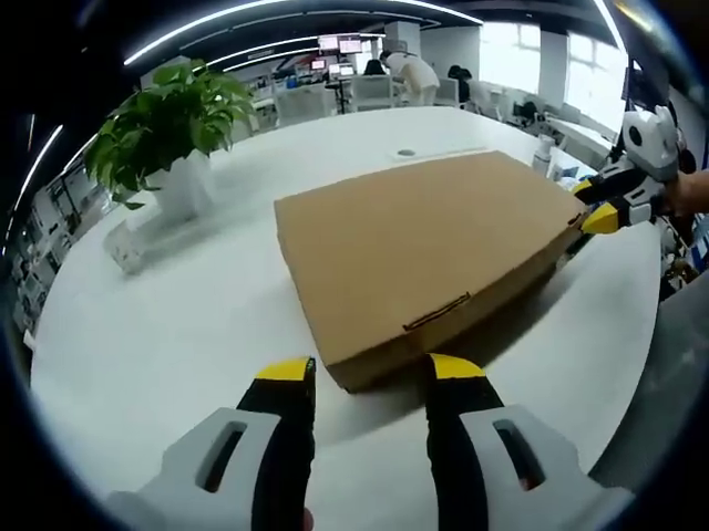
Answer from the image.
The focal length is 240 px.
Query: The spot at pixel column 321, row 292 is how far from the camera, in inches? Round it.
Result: 5 inches
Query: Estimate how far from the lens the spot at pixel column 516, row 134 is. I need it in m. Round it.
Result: 0.68 meters
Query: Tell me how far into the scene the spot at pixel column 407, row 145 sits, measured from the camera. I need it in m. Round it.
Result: 0.53 meters
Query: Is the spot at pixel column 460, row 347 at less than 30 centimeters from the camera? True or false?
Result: true
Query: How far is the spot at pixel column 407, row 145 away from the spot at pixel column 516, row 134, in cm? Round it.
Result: 55 centimeters
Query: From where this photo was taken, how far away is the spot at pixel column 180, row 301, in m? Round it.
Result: 0.23 meters
